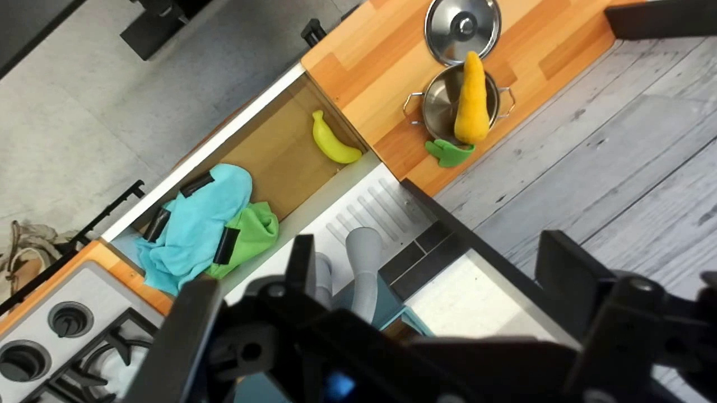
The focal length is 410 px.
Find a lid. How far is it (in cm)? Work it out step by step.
Pixel: (461, 20)
Opposite edges: (425, 32), (499, 32)
Apparent size = 499 - 425 = 74 px
Physical size ≈ 9.0 cm
Distance = focal length * physical size / apparent size = 410 * 9.0 / 74 = 49.9 cm
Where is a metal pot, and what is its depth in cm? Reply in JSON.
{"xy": [441, 95], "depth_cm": 49.7}
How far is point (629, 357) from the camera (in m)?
0.08
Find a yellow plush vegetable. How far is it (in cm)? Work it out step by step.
Pixel: (471, 127)
Opposite edges: (469, 143), (482, 63)
Apparent size = sqrt((482 - 469)^2 + (143 - 63)^2) = 81 px
Physical size ≈ 8.9 cm
Distance = focal length * physical size / apparent size = 410 * 8.9 / 81 = 45.0 cm
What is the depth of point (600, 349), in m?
0.08
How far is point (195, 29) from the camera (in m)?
0.95
